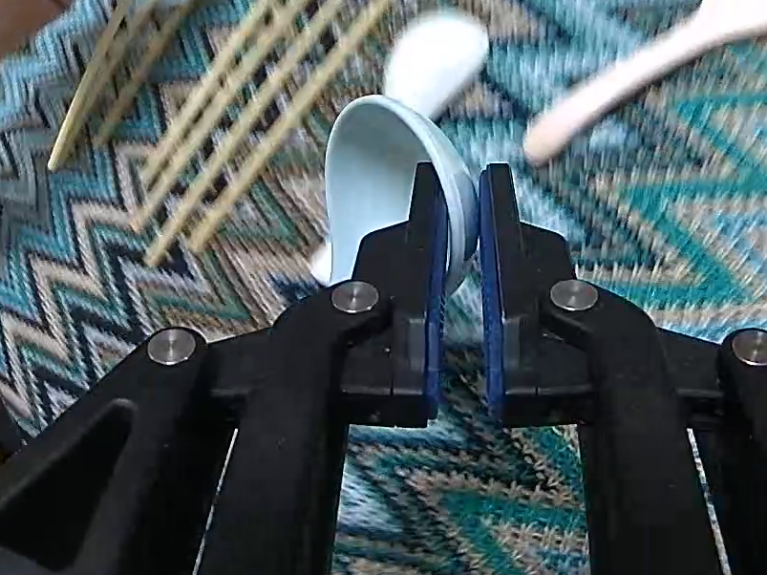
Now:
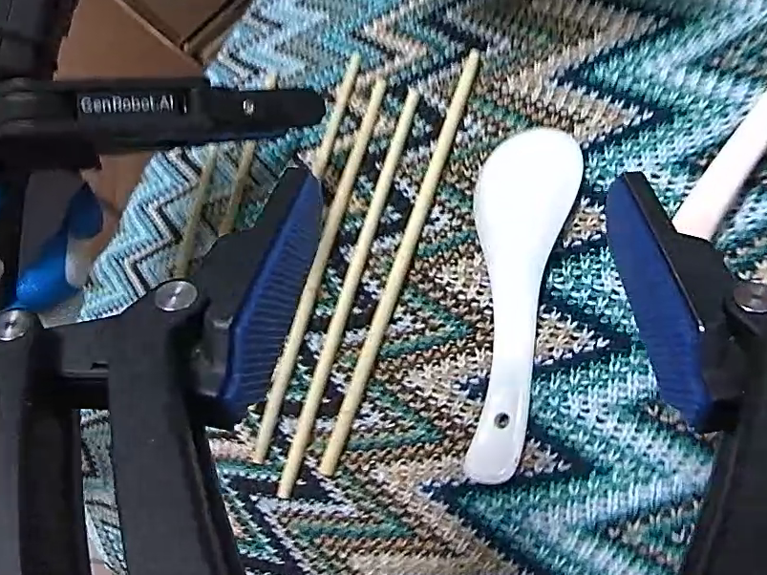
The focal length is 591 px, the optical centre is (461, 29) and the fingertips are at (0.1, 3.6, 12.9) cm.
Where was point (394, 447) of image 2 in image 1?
[257, 238]
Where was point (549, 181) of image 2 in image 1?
[456, 57]
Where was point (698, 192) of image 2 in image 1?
[568, 102]
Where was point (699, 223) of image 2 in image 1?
[560, 126]
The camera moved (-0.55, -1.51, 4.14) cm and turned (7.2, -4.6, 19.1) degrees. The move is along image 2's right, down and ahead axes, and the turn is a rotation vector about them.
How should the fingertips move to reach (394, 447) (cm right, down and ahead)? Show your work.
Same point in image 1: (257, 238)
Lens distortion: too large to triangulate
Estimated depth ≈ 16.6 cm
Right of the camera ≈ -2.3 cm
Down from the camera ≈ 14.5 cm
From the fingertips = (right, down, depth) - fingertips = (-2.3, 14.5, 16.6) - (0.1, 3.6, 12.9) = (-2.4, 10.9, 3.7) cm
If I closed now, would that point be between the fingertips? no
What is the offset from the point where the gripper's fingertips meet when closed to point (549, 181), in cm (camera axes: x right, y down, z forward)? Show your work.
Same point in image 1: (456, 57)
Lens distortion: too large to triangulate
Estimated depth ≈ 20.3 cm
Right of the camera ≈ 3.1 cm
Down from the camera ≈ 5.4 cm
From the fingertips = (right, down, depth) - fingertips = (3.1, 5.4, 20.3) - (0.1, 3.6, 12.9) = (3.0, 1.8, 7.4) cm
If I closed now, would that point be between the fingertips? no
